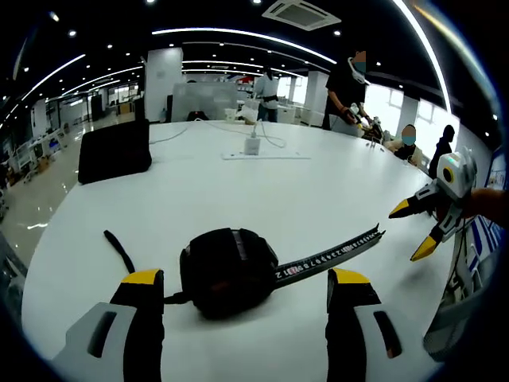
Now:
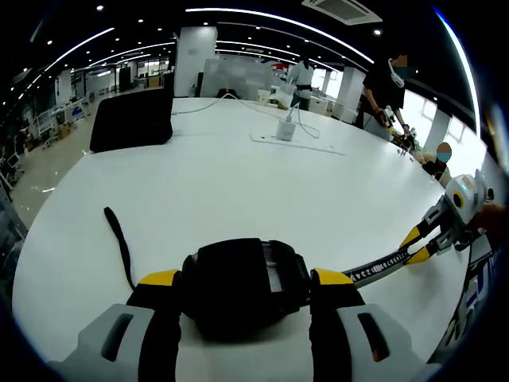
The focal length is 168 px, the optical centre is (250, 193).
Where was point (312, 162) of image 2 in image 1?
[279, 170]
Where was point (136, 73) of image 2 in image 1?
[107, 100]
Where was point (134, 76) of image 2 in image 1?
[106, 104]
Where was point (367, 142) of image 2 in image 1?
[335, 141]
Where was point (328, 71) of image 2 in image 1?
[293, 78]
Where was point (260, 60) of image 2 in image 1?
[226, 76]
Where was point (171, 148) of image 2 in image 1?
[153, 174]
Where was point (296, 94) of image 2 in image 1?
[263, 106]
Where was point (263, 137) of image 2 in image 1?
[232, 154]
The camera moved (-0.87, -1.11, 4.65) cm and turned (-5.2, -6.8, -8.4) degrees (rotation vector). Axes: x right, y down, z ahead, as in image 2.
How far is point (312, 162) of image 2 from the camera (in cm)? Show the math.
In image 1: (279, 170)
Lens distortion: small
With the camera's turn undone = (279, 170) rotated by (5.2, 6.8, 8.4) degrees = (305, 160)
Disparity in x = 305 - 312 = -7 px, too small to triangulate
Depth ~ 37.4 cm
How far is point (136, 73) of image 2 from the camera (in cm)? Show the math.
In image 1: (107, 100)
Lens distortion: too large to triangulate
Depth ~ 341.6 cm
